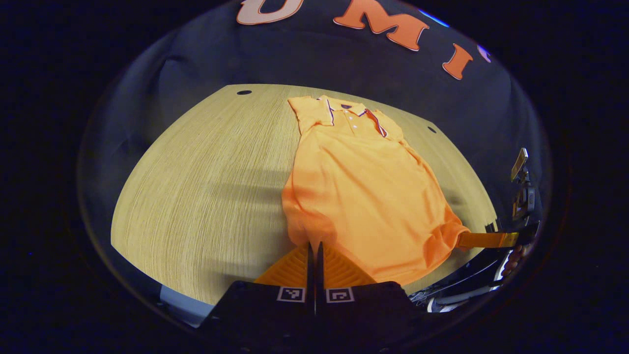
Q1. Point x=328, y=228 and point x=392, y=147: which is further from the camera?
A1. point x=392, y=147

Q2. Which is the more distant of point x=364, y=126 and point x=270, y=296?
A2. point x=364, y=126

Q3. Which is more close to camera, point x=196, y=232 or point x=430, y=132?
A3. point x=196, y=232

